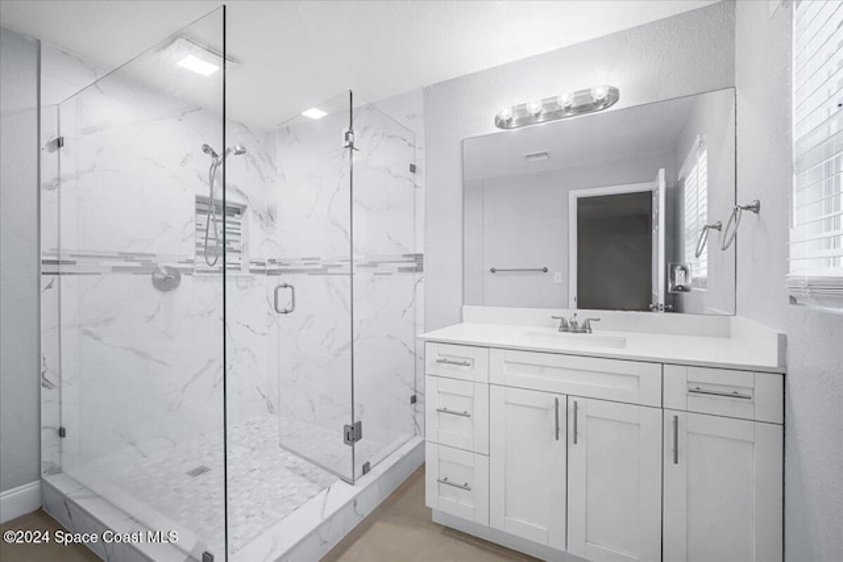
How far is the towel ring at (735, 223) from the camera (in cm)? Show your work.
Opposite edges: (760, 201), (720, 245)
True size ≈ 24.7 cm
Size in the image = √((760 − 720)² + (245 − 201)²) = 59 px
Focal length ≈ 380 px
Distance = focal length × true size / size in the image = 380 × 24.7 / 59 = 159.1 cm
